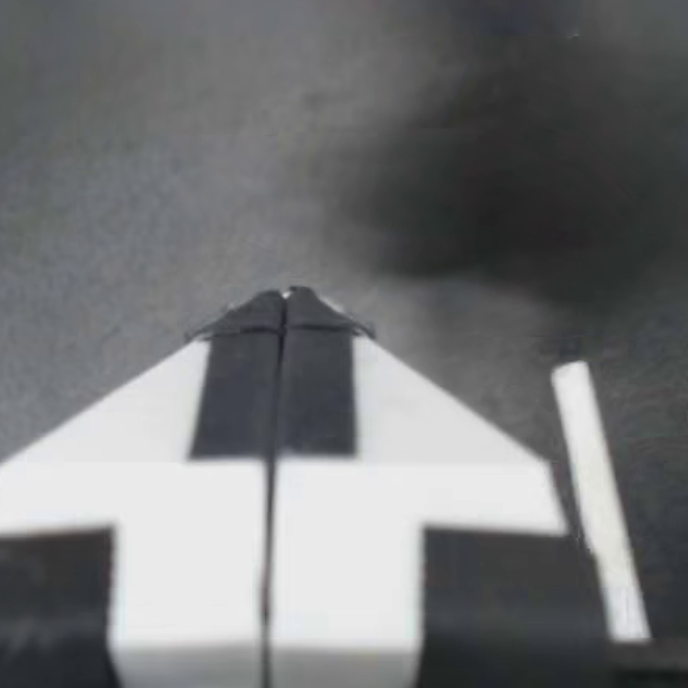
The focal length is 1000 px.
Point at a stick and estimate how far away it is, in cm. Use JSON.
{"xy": [596, 491], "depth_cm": 28.3}
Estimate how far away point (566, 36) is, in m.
0.374
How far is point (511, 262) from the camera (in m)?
0.330
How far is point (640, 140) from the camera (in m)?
0.342
